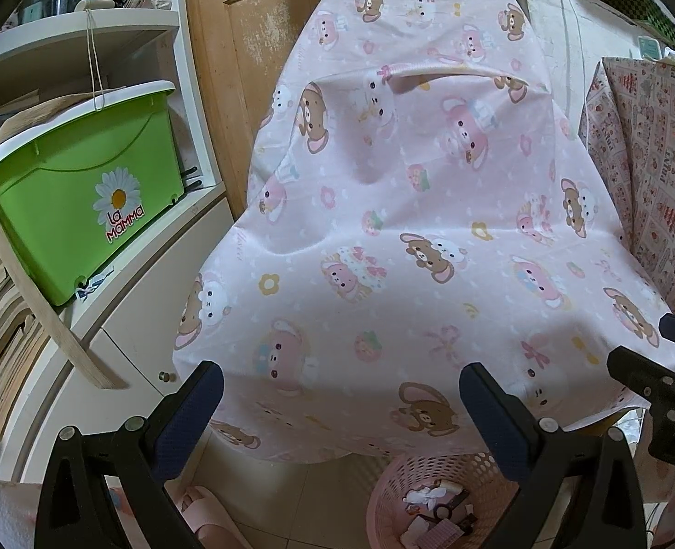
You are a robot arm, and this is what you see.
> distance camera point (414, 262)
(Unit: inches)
11.7 inches
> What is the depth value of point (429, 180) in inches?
11.9 inches
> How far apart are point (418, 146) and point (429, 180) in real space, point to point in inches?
1.7 inches
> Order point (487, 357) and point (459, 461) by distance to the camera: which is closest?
Point (487, 357)
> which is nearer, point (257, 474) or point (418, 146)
Point (418, 146)
